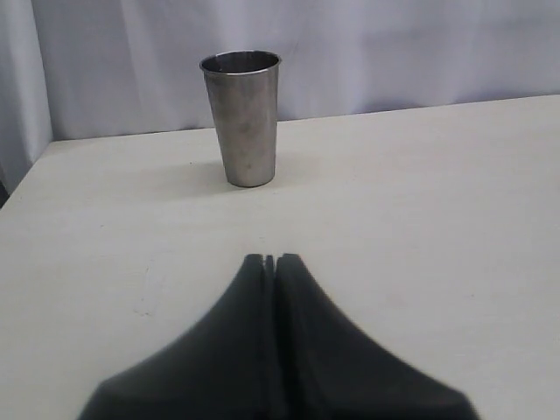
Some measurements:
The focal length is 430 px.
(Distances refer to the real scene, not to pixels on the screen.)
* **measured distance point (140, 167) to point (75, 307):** 245 mm
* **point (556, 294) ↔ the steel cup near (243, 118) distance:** 326 mm
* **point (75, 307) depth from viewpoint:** 369 mm
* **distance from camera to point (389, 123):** 643 mm
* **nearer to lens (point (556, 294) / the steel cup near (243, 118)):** point (556, 294)
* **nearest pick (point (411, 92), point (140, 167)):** point (140, 167)
